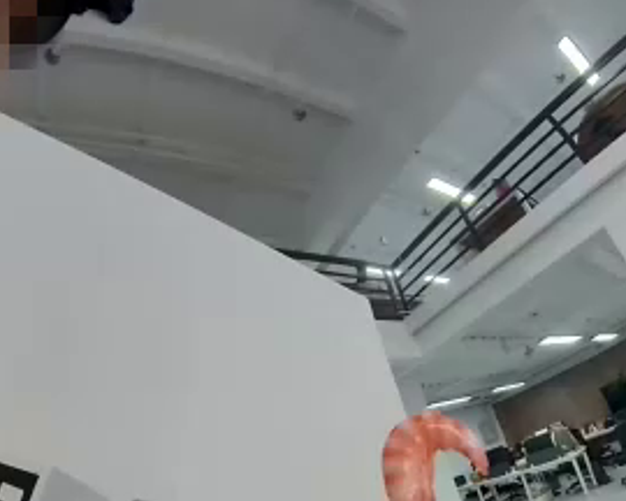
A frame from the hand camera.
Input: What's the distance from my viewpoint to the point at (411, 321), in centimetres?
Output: 363.0cm
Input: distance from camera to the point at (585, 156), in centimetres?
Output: 236.1cm
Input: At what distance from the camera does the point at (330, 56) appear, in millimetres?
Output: 4313mm
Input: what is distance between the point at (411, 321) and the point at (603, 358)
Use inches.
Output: 179.4in
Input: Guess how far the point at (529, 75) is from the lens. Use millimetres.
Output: 4382mm
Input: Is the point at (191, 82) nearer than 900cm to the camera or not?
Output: Yes
